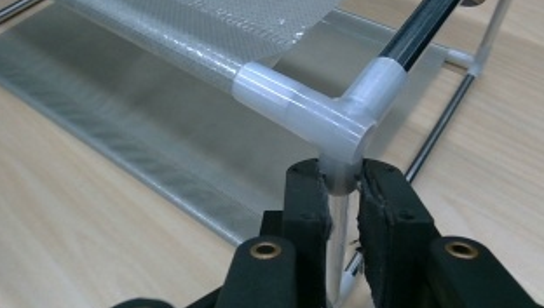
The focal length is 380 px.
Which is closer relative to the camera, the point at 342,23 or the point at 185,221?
the point at 185,221

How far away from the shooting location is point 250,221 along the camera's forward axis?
282 mm

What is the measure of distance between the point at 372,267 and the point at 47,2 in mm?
529

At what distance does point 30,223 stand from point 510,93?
41.9 centimetres

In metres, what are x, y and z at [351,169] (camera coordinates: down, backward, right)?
(0.004, -0.101, 0.022)

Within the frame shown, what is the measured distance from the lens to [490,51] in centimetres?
36.6

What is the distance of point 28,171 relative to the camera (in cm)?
33.2

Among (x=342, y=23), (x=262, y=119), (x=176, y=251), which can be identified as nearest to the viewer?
(x=176, y=251)

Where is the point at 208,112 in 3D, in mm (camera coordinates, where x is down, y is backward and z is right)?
(-38, -350, -56)

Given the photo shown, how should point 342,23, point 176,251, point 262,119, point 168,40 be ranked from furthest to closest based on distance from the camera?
point 342,23
point 262,119
point 176,251
point 168,40

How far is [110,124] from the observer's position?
1.158ft

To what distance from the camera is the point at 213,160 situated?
318 millimetres

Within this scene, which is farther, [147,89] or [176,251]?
[147,89]

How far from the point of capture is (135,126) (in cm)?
34.9

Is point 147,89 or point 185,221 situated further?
point 147,89

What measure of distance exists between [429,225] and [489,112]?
0.301 metres

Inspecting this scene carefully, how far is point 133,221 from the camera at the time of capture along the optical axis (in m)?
0.294

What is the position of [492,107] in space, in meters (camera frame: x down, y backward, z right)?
(-0.043, -0.324, 0.198)

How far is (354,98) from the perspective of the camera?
0.102 meters

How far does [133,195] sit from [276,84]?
0.764 ft

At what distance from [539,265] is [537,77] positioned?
19.3 cm

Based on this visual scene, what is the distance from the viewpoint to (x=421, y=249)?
0.074 meters
